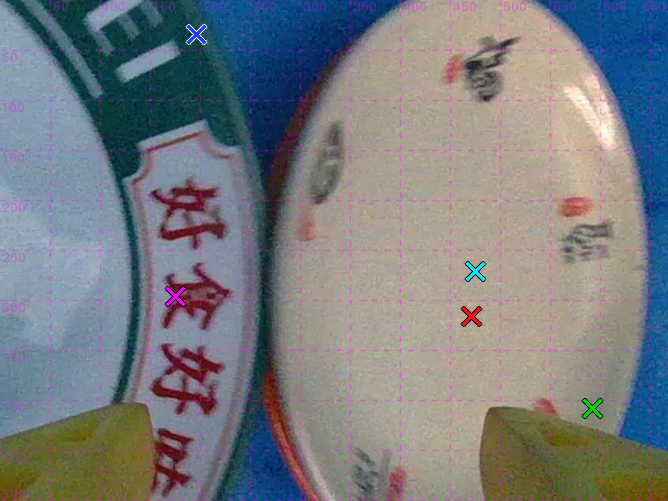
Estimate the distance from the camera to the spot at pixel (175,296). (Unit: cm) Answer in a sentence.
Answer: That's 10.8 centimetres.
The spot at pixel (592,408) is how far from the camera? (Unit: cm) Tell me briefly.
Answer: Maybe 19.3 centimetres.
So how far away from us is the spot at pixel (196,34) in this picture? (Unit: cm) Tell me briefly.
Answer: 10.0 centimetres.
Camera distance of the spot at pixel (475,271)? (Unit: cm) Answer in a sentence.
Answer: The depth is 17.0 centimetres.
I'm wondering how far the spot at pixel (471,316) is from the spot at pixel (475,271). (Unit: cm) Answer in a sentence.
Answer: It comes to 1.3 centimetres.
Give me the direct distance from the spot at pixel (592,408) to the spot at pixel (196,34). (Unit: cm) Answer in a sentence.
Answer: It's about 16.6 centimetres.
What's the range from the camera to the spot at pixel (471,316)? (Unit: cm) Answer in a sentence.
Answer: The spot at pixel (471,316) sits about 17.0 centimetres away.
